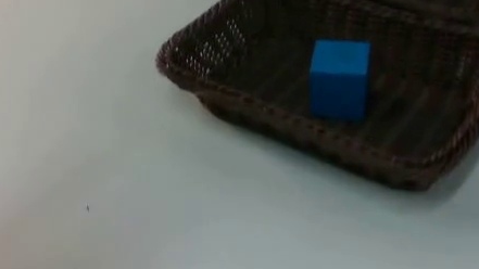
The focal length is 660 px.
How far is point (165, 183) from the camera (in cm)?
57.1
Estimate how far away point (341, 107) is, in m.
0.588
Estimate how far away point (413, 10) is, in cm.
62.9
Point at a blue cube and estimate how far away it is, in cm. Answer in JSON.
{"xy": [340, 61], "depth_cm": 57.5}
